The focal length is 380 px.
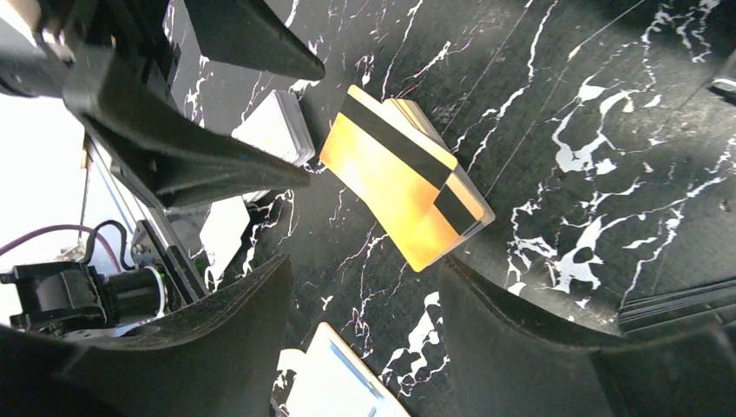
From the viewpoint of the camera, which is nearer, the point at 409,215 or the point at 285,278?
the point at 285,278

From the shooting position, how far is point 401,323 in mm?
246

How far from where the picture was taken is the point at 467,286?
0.106 metres

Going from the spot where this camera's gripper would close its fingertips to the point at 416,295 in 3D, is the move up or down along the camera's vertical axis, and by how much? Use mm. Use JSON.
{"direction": "down", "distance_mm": 33}

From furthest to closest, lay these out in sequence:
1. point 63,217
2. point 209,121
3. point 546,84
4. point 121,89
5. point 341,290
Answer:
1. point 63,217
2. point 209,121
3. point 341,290
4. point 546,84
5. point 121,89

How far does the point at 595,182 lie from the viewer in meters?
0.169

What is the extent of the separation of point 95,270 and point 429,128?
16.15 inches

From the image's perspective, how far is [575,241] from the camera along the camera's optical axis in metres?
0.177

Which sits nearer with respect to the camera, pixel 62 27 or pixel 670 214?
pixel 62 27

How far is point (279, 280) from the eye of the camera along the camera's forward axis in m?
0.125

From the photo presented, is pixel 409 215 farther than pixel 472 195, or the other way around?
pixel 409 215

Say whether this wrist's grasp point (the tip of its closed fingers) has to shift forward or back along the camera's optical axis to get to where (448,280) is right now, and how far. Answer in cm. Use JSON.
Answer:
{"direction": "back", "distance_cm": 1.9}

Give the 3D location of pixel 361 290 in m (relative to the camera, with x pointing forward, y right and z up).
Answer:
(0.265, -0.005, -0.055)

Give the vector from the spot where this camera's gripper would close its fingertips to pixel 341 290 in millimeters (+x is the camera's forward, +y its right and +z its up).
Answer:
(128, -18, -39)

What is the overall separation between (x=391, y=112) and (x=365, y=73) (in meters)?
0.049

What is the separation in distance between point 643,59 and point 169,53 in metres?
0.229

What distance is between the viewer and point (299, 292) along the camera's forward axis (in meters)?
0.309

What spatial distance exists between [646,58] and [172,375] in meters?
0.195

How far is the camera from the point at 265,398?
0.361ft

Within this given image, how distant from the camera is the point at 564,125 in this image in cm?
17.5

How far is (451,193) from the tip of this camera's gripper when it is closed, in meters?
0.069

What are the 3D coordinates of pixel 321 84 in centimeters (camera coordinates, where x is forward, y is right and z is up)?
(27.1, -3.4, 9.2)

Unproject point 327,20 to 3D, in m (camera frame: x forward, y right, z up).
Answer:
(0.262, -0.029, 0.134)

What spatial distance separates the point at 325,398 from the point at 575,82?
26.3cm

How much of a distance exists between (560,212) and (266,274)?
14.0 centimetres

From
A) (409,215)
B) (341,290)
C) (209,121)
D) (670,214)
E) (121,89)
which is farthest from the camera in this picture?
(209,121)

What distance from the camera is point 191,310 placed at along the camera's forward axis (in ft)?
0.290
